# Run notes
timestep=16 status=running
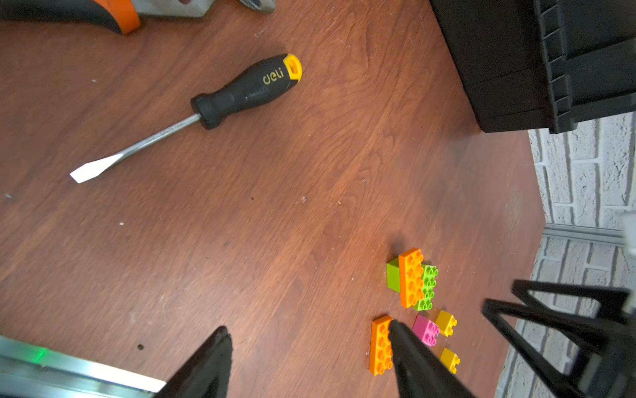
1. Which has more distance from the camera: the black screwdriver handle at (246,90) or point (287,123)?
point (287,123)
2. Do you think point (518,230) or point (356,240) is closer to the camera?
point (356,240)
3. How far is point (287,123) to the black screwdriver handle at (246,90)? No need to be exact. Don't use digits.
five centimetres
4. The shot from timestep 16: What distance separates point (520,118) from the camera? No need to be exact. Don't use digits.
thirty-six centimetres
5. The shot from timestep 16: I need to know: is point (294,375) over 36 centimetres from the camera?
nope
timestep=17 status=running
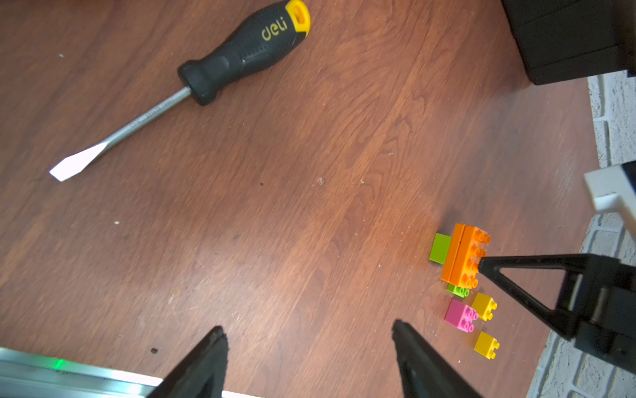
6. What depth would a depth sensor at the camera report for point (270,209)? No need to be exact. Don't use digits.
seventeen centimetres
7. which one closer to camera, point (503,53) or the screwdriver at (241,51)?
the screwdriver at (241,51)
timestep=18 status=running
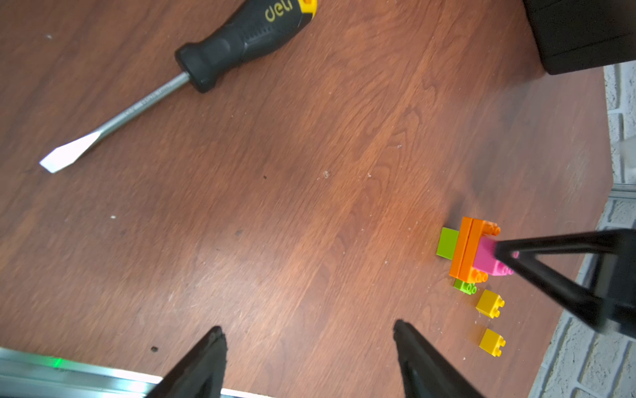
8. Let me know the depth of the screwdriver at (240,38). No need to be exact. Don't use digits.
twelve centimetres
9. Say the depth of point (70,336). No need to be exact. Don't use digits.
twelve centimetres
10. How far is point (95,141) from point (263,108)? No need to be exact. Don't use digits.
nine centimetres
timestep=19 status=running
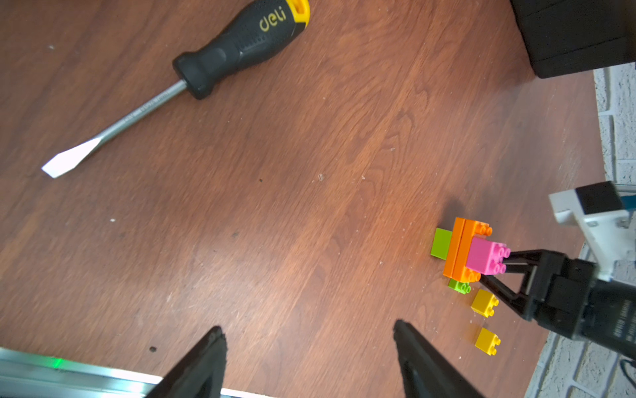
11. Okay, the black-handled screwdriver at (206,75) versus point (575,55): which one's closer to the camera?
the black-handled screwdriver at (206,75)
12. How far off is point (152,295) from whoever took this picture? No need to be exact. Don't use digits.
fourteen centimetres
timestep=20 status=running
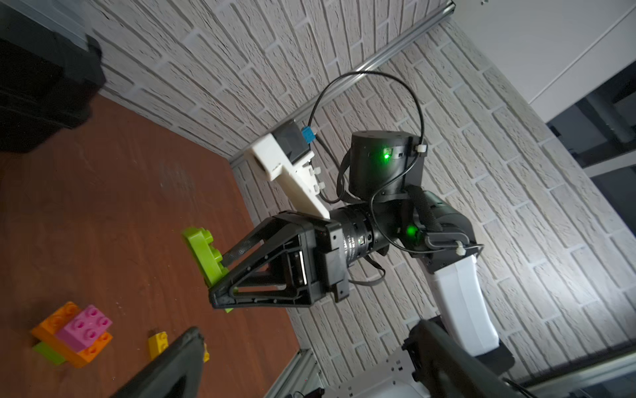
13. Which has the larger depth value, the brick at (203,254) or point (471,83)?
point (471,83)
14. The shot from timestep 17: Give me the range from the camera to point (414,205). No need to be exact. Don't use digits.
twenty-five centimetres
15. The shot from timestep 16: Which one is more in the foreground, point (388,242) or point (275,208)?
point (275,208)
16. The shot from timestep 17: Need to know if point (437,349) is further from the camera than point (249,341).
yep
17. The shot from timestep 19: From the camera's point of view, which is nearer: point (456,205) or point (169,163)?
point (169,163)
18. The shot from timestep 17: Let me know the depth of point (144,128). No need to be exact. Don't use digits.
thirteen centimetres
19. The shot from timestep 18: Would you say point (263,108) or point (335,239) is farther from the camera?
point (335,239)
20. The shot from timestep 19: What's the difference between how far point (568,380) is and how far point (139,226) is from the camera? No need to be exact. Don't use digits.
forty centimetres
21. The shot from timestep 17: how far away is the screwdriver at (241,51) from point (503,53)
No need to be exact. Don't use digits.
thirty-six centimetres
